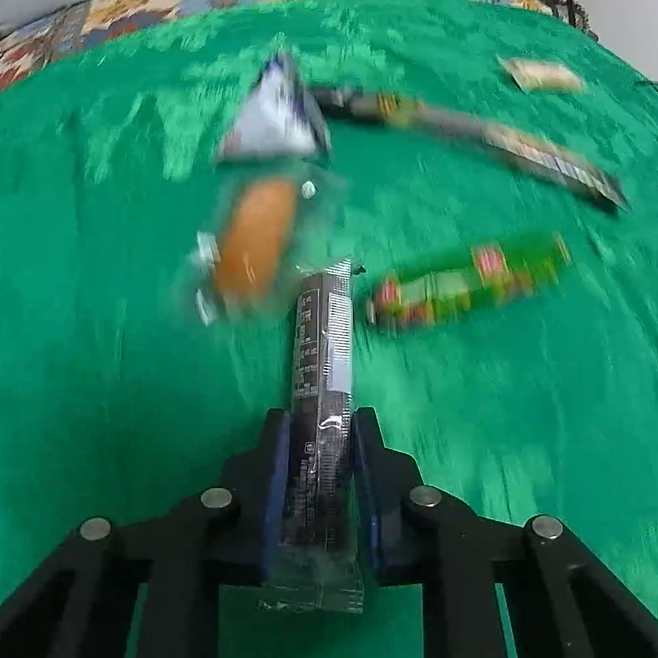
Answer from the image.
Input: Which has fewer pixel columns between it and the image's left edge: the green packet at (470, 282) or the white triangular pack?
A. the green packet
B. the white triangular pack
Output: B
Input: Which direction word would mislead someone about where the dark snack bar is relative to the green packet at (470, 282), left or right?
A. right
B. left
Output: A
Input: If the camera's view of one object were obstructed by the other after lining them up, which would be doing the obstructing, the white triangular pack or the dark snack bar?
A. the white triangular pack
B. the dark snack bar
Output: B
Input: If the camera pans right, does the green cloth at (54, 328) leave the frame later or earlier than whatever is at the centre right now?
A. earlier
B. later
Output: A
